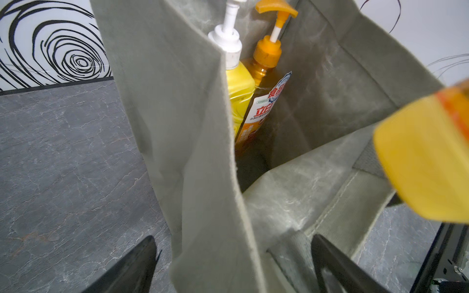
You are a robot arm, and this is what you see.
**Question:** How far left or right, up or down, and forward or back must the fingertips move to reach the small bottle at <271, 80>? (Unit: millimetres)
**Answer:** The fingertips need to go 54mm right, 63mm up and 182mm forward.

